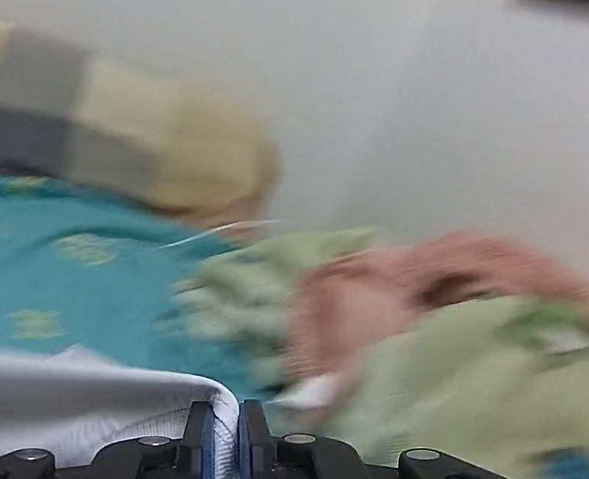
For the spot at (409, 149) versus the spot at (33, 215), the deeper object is the spot at (409, 149).
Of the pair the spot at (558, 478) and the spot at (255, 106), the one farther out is the spot at (255, 106).
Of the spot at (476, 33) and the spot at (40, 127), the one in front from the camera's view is the spot at (40, 127).
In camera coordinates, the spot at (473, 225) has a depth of 111.2 centimeters.
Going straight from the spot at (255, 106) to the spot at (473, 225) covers 56.0 centimeters.
